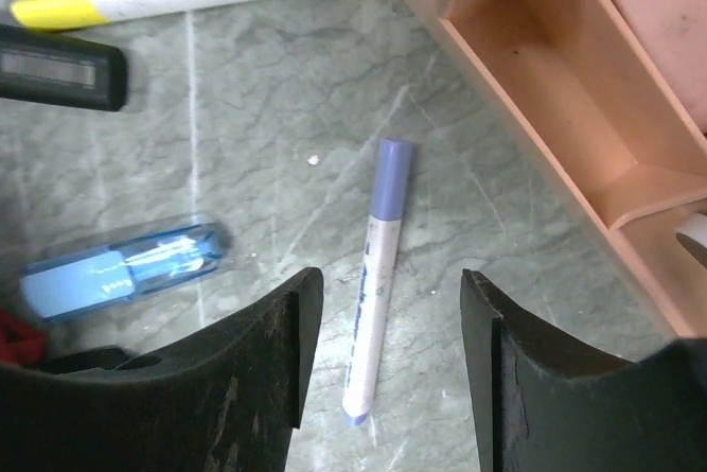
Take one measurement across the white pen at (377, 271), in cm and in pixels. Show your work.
True span ~ 12.1 cm
Opposite edges: (355, 425), (397, 140)
Span in the image = sqrt((397 - 355)**2 + (425 - 140)**2) = 288 px
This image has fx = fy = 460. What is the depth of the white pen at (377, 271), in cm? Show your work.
Distance = focal length * true span / span in the image = 460 * 12.1 / 288 = 19.3 cm
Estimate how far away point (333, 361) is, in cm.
20.3
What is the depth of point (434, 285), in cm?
19.2
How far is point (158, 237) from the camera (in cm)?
18.3
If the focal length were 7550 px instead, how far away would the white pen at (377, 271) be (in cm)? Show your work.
Distance = focal length * true span / span in the image = 7550 * 12.1 / 288 = 317.2 cm
